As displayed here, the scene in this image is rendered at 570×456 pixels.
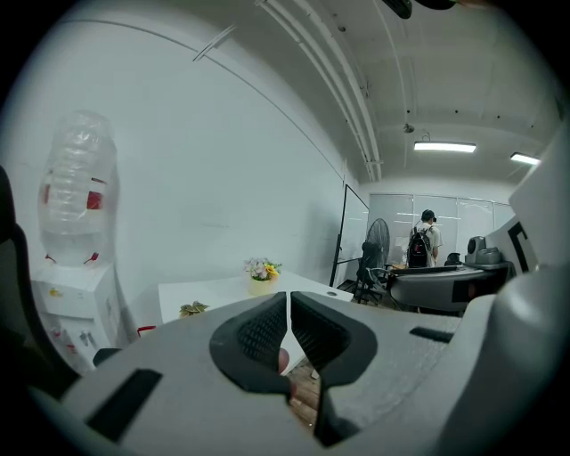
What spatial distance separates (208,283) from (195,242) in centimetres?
23.3

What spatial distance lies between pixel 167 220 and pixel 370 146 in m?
3.214

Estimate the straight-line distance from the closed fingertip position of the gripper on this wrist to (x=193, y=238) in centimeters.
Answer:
74.0

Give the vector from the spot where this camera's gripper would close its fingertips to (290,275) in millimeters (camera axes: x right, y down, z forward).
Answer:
(21, 330, 916)

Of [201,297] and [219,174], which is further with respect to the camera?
[219,174]

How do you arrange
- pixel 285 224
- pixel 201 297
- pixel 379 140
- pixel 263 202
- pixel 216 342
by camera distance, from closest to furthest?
1. pixel 216 342
2. pixel 201 297
3. pixel 263 202
4. pixel 285 224
5. pixel 379 140

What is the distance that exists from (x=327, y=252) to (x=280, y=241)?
1.116 metres

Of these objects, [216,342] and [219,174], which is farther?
[219,174]

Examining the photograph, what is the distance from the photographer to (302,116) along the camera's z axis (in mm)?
1283

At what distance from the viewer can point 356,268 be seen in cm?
323.7

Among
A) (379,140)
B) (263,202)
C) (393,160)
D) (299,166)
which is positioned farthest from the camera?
(393,160)

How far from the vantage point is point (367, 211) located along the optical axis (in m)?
2.320

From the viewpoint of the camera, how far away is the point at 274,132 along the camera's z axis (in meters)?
1.011

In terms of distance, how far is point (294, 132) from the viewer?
1205 mm

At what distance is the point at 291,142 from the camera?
118.5 cm

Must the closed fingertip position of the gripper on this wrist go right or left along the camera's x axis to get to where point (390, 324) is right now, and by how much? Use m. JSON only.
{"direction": "right", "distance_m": 0.043}

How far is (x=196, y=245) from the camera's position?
65.5cm

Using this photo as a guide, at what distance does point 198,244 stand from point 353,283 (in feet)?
11.891

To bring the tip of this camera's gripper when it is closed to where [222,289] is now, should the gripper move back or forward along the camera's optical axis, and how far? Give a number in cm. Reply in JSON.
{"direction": "forward", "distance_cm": 48.6}

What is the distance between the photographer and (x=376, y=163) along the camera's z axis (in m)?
2.462

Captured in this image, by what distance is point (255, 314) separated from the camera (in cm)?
6.8

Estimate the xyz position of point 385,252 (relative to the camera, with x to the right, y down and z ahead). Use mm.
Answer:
(1336, 346, 1582)

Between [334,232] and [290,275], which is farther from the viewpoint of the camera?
[334,232]

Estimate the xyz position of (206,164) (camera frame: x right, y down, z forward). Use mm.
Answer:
(-456, -356, 652)

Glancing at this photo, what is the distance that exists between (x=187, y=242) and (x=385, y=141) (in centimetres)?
442.9

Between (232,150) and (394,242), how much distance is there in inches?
158.88

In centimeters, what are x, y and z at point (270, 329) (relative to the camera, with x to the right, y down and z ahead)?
(-1.1, 6.7, 7.5)
